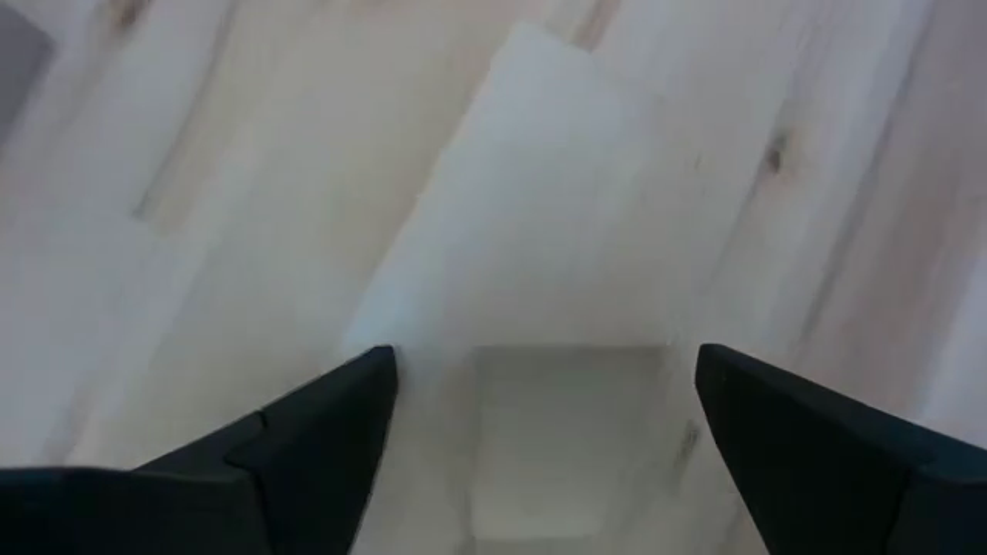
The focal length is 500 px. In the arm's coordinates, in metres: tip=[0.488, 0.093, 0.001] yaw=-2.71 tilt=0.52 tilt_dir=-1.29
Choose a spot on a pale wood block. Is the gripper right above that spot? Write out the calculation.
Pale wood block: at (566, 438)
Going straight down, the gripper lands at: (543, 369)
Gap right in the image: about 0.004 m
Gap up in the image: about -0.014 m
Image right, in the arm's axes = (cos(yaw), sin(yaw)) = (cos(-2.71), sin(-2.71)) = (-0.908, -0.418)
Image up, in the arm's axes = (-sin(yaw), cos(yaw)) = (0.418, -0.908)
Move = gap right * image right + gap up * image up = 0.004 * (-0.908, -0.418) + (-0.014) * (0.418, -0.908) = (-0.009, 0.011) m
Goal = tip + move = (0.488, 0.093) + (-0.009, 0.011) = (0.479, 0.104) m
Length of the move = sqrt((-0.009)^2 + 0.011^2) = 0.014 m
Lined up (within 0.02 m)? 0.014 < 0.02, so yes
